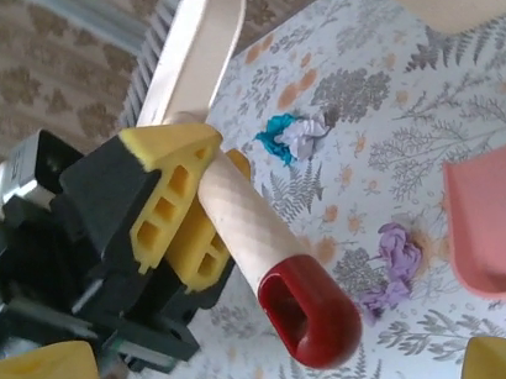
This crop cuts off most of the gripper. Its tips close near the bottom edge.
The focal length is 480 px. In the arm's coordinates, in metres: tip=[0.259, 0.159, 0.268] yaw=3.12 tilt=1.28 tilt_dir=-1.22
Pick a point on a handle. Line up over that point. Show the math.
Handle: pixel (307, 315)
Going straight down, the gripper lands: right of the picture
Offset right in the picture ≈ -0.024 m
Offset up in the picture ≈ 0.024 m
Picture right, in the arm's axes = (cos(yaw), sin(yaw)) = (cos(3.12), sin(3.12)) = (-1.000, 0.022)
Picture up, in the arm's axes = (-sin(yaw), cos(yaw)) = (-0.022, -1.000)
Move = offset right · picture right + offset up · picture up = -0.024 · (-1.000, 0.022) + 0.024 · (-0.022, -1.000) = (0.023, -0.025) m
Target = tip + move = (0.259, 0.159) + (0.023, -0.025) = (0.282, 0.134) m
Length of the move = √(0.023² + (-0.025)²) = 0.034 m
Already lined up (within 0.02 m)? 0.034 ≥ 0.02, so no
